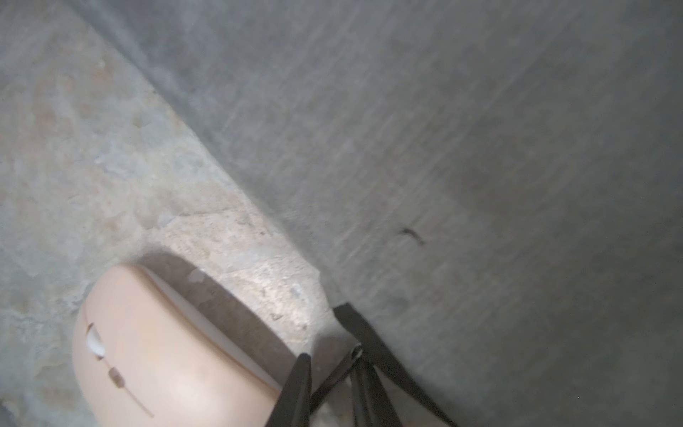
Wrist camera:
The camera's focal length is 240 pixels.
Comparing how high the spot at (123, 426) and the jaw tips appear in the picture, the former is lower.
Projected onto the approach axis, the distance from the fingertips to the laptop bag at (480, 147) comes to 0.3 in.
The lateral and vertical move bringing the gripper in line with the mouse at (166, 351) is 2.4 in left and 0.4 in up.
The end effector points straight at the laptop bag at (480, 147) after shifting 1.6 in right and 2.9 in up.
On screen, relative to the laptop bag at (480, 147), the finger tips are lower.
